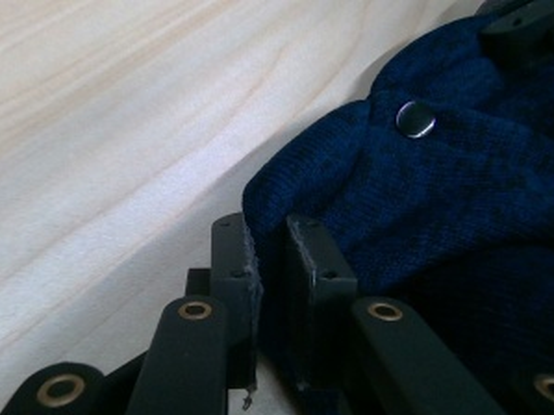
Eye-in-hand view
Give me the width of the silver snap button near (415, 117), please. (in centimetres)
Roughly 1 centimetre.
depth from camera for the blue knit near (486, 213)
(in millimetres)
The camera is 94 millimetres from the blue knit near (486, 213).
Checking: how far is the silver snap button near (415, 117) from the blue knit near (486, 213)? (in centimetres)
Best guess: 4 centimetres.
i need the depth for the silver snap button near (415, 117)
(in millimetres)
It's 115 millimetres away.
